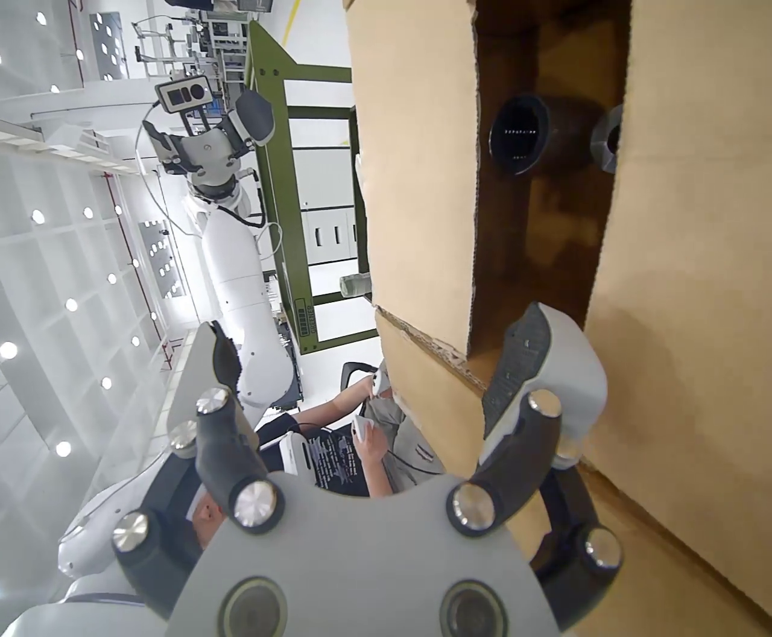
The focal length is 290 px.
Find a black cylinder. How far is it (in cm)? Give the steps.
Position in the image: (537, 133)
Opposite edges: (541, 173), (547, 96)
Span in the image = √((547 − 541)² + (173 − 96)²) = 77 px
Physical span ≈ 4.9 cm
Depth = focal length × physical span / span in the image = 290 × 4.9 / 77 = 18.5 cm
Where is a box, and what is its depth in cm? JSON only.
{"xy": [465, 239], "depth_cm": 15.1}
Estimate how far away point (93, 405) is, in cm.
445.9
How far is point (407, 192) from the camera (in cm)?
18.3
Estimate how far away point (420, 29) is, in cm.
13.2
